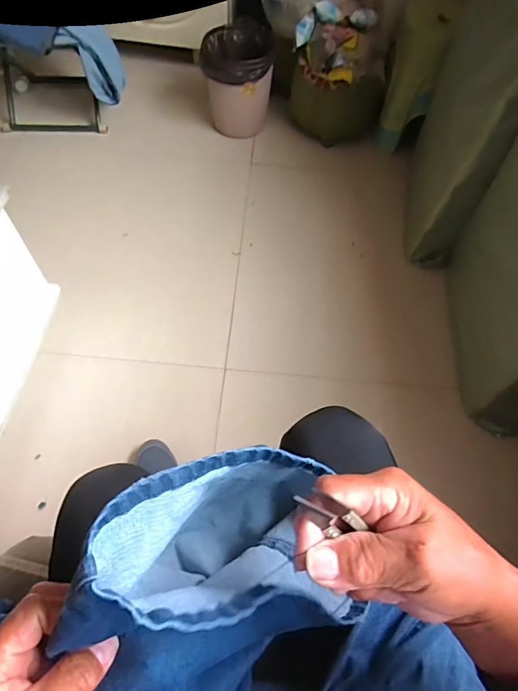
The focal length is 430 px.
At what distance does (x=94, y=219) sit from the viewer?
1361mm

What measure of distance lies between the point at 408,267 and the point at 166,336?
72.0cm

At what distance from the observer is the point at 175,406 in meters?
1.070

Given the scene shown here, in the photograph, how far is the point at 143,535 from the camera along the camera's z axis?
0.280 m

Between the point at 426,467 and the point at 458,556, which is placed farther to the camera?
the point at 426,467

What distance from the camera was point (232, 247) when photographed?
1333 mm

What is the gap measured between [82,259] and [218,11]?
1.163 m

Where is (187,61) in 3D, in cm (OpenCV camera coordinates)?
(-29.0, -115.4, 176.3)

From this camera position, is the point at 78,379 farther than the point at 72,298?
No

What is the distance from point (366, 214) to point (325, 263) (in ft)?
0.872

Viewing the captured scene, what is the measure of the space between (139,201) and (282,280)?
1.840ft

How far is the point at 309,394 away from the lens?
43.93 inches

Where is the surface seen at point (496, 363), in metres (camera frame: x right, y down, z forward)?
(0.548, 0.042, 1.000)

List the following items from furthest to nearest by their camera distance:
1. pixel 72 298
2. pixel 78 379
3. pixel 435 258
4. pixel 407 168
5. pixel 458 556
pixel 407 168
pixel 435 258
pixel 72 298
pixel 78 379
pixel 458 556

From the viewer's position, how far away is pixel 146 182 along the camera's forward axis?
4.891ft

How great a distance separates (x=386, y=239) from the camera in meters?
1.356

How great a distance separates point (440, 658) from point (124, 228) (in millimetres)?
1298

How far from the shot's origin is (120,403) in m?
1.065

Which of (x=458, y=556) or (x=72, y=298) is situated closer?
(x=458, y=556)

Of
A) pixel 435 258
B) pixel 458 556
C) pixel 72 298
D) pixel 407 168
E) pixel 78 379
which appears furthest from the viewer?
pixel 407 168

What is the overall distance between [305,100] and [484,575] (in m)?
1.643

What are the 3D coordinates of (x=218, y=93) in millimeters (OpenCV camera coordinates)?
(-143, -896, 1541)

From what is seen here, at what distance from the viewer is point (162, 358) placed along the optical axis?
3.665 ft
